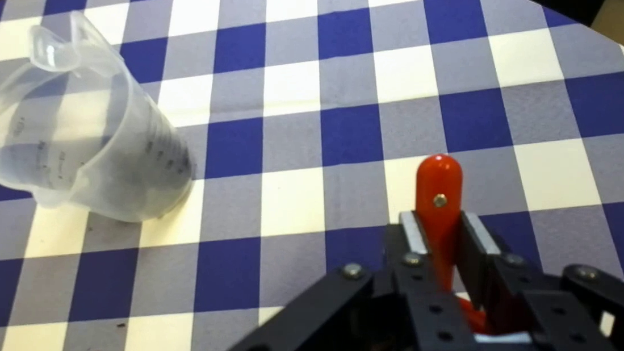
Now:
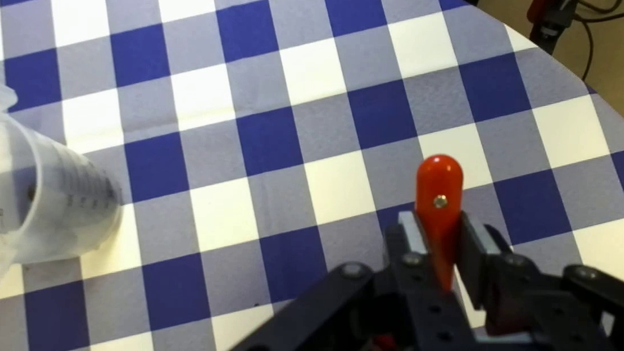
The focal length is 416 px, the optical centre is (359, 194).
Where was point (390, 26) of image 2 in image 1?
[491, 38]
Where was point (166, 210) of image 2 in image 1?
[235, 191]
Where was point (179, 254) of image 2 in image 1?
[238, 236]
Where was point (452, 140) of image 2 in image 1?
[553, 153]
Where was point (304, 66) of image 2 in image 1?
[397, 68]
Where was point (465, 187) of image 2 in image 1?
[566, 205]
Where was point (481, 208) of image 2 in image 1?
[586, 230]
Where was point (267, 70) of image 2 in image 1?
[359, 69]
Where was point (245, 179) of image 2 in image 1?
[320, 169]
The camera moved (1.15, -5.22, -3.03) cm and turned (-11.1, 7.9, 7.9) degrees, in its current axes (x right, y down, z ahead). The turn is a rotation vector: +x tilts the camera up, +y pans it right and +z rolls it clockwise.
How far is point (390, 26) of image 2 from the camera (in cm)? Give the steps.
In image 1: (491, 38)
Lens distortion: small
With the camera's turn undone = (491, 38) rotated by (11.1, -7.9, -7.9) degrees = (410, -70)
Disparity in y = -70 − 26 = -96 px
Pixels from centre = -70 − 194 = -264 px
Depth = (focal length × move down − pixels from centre × move ahead) / disparity = (416 × (-5.22) − (-264) × (-3.03)) / (-96) = (-2171.52 − 799.92) / (-96) = -2971.44 / (-96) = 31.0 cm
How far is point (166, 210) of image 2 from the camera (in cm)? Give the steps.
In image 1: (235, 191)
Lens distortion: small
With the camera's turn undone = (235, 191) rotated by (11.1, -7.9, -7.9) degrees = (162, 130)
Disparity in y = 130 − 210 = -80 px
Pixels from centre = 130 − 194 = -64 px
Depth = (focal length × move down − pixels from centre × move ahead) / disparity = (416 × (-5.22) − (-64) × (-3.03)) / (-80) = (-2171.52 − 193.92) / (-80) = -2365.44 / (-80) = 29.6 cm
